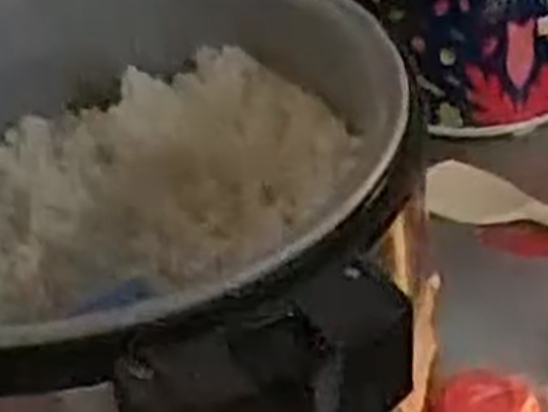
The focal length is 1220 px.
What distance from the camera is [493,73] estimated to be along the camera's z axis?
1.062 m

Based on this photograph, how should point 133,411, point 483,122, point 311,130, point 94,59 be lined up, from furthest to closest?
point 483,122, point 94,59, point 311,130, point 133,411

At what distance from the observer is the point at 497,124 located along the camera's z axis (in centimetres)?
111.0

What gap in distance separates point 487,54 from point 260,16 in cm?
35.7

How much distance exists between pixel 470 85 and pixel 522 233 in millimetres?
145

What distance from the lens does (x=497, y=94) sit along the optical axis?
1.080 m

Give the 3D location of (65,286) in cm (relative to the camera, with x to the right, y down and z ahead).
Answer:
(-13.0, 5.0, 77.7)

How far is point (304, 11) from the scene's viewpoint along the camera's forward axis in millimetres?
723

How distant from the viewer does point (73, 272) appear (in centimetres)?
77.6

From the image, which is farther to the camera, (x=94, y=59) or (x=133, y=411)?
(x=94, y=59)

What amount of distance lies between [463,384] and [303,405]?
1.036 ft

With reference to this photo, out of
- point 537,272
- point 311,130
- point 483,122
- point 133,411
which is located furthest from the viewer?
point 483,122

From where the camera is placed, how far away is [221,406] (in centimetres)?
51.7

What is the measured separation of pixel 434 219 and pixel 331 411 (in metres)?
0.510

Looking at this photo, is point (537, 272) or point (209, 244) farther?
point (537, 272)

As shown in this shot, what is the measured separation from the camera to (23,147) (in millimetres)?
801

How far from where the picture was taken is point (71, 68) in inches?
31.48

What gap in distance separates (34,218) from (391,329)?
33.5 cm

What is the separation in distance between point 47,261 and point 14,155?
75 mm

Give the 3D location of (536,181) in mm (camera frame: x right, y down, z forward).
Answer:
(265, -25, 1219)

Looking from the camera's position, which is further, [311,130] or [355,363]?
[311,130]

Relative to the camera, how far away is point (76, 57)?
2.609 feet

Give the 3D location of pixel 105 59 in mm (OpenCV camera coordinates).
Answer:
(-110, -96, 795)
